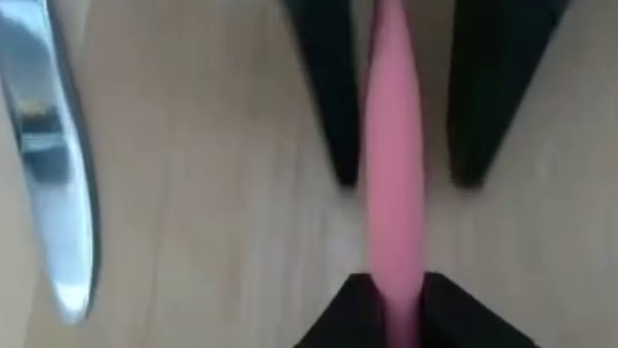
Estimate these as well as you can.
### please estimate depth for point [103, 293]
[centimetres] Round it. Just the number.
13

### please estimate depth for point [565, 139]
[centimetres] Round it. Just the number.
13

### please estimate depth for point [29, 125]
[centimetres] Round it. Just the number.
14

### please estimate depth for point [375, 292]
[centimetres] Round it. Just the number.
10

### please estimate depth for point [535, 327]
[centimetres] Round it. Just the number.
12

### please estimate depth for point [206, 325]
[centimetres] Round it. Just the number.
12

